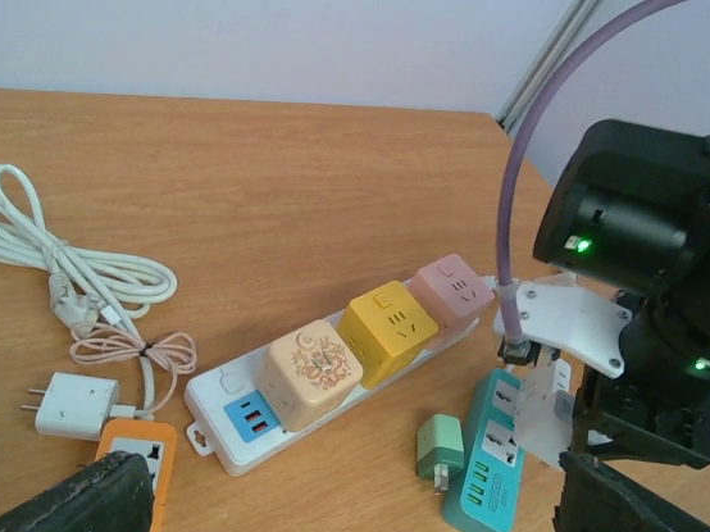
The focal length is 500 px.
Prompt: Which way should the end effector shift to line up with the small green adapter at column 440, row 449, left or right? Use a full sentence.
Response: Horizontally, the small green adapter at column 440, row 449 is offset from the gripper to the right.

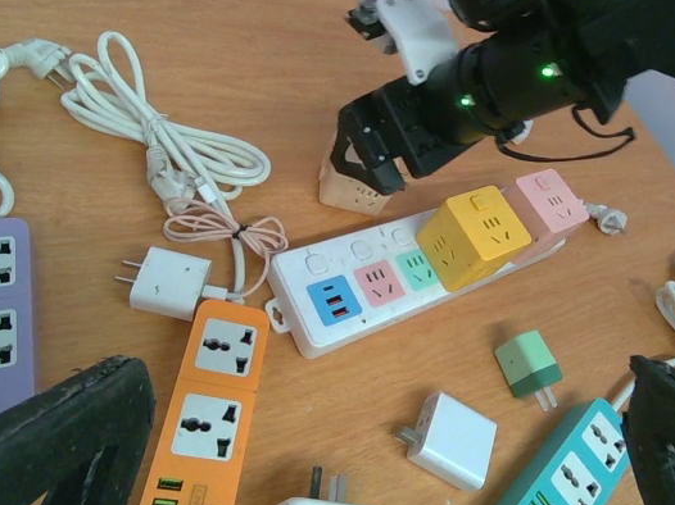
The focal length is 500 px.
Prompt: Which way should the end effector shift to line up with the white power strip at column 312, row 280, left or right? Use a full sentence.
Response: Horizontally, the white power strip at column 312, row 280 is offset from the gripper to the left.

